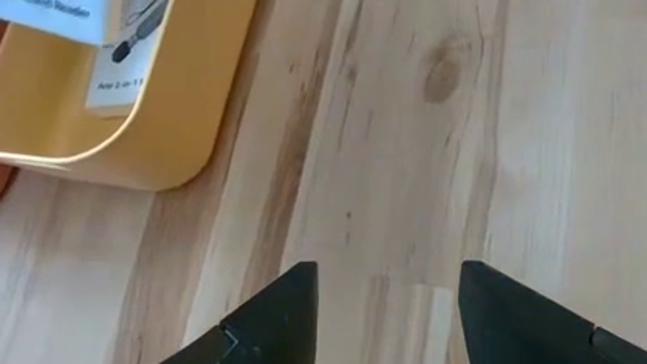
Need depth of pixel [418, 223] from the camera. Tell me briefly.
The camera is separated from pixel [418, 223] by 24.3 cm.
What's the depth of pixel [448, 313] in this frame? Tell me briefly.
Pixel [448, 313] is at a depth of 22.5 cm.
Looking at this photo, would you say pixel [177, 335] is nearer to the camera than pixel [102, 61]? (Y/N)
Y
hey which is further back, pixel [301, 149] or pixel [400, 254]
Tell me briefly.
Given pixel [301, 149] and pixel [400, 254], the farther one from the lens is pixel [301, 149].
